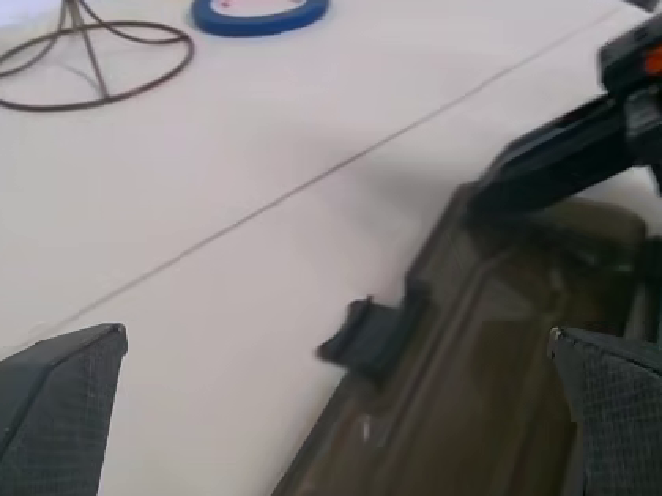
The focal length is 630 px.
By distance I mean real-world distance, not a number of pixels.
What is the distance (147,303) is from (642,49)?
0.686ft

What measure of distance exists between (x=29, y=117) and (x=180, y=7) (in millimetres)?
217

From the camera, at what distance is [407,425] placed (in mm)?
199

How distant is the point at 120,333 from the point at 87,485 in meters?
0.03

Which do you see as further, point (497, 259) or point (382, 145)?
point (382, 145)

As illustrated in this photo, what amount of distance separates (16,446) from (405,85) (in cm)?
38.4

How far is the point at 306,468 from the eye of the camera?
0.18 meters

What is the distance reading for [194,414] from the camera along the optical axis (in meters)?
0.20

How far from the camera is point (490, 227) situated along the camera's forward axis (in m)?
0.28

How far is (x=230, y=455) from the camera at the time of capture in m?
0.19

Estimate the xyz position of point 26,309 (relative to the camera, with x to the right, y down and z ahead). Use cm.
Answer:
(-13.0, 2.6, 25.4)

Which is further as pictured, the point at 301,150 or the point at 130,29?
the point at 130,29

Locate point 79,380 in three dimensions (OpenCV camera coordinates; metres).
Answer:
(-0.033, 0.017, 0.078)

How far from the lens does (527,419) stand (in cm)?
20.3

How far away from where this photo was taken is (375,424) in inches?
7.83

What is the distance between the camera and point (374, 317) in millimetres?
239

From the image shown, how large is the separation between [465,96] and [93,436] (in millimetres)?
358

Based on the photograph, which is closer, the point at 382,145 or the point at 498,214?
the point at 498,214

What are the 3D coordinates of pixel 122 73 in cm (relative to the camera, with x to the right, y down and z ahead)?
(-15.2, -12.7, 45.2)

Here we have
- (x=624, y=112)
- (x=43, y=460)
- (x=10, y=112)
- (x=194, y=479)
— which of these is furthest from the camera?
(x=10, y=112)

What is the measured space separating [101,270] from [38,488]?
8.74 inches

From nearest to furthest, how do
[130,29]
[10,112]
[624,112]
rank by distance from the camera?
[624,112] → [10,112] → [130,29]

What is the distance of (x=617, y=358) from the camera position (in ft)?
0.28
